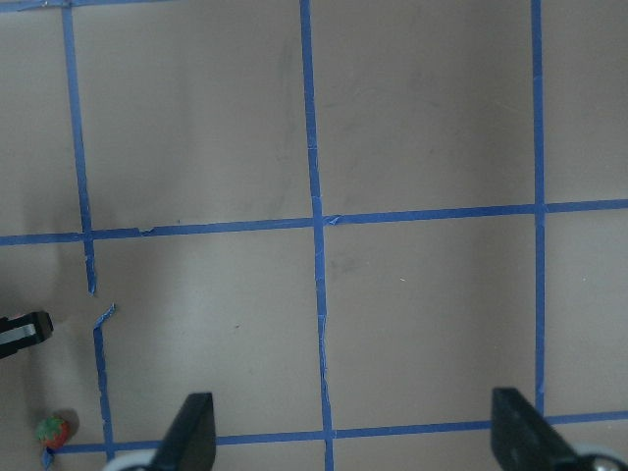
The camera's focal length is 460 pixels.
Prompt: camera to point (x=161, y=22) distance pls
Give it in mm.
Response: 460 mm.

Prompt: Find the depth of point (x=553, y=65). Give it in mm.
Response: 467 mm.

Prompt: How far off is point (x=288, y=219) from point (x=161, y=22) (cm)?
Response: 23.8 cm.

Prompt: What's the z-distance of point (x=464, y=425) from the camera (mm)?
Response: 506 mm.

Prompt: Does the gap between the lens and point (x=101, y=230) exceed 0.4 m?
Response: Yes.

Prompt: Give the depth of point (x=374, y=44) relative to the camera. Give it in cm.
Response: 46.4 cm.

